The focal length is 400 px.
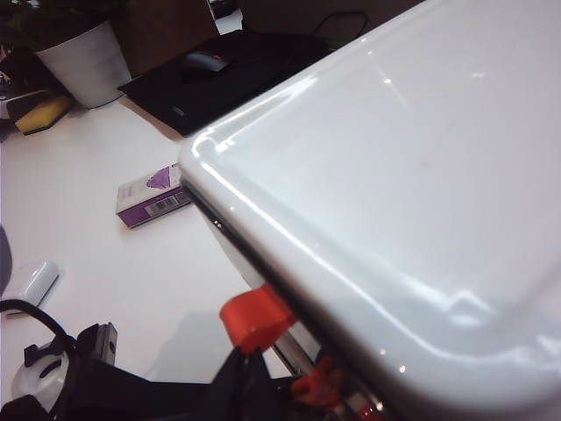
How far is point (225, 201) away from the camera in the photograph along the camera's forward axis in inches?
4.38

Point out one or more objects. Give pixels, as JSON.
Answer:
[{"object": "cabinet", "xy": [422, 150]}]

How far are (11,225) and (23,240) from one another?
5.7 centimetres

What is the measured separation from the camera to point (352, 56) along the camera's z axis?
158mm

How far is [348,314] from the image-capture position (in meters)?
0.077

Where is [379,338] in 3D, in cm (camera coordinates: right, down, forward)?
(1.7, 2.3, 7.2)

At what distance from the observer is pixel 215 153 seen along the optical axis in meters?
0.132

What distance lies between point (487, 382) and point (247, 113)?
0.371 feet

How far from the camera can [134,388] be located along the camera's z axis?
150mm

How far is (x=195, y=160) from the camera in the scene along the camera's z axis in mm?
130

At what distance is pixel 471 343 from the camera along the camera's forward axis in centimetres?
6.9

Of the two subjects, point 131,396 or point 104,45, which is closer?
point 131,396

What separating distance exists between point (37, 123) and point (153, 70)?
26.9cm

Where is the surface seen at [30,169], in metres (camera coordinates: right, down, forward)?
(-0.413, -0.064, 0.648)

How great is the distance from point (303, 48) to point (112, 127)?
35.0 cm

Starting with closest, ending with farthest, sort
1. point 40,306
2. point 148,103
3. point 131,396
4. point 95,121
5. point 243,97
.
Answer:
point 131,396
point 40,306
point 243,97
point 148,103
point 95,121

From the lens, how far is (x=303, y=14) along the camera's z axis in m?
0.625

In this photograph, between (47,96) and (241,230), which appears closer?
(241,230)
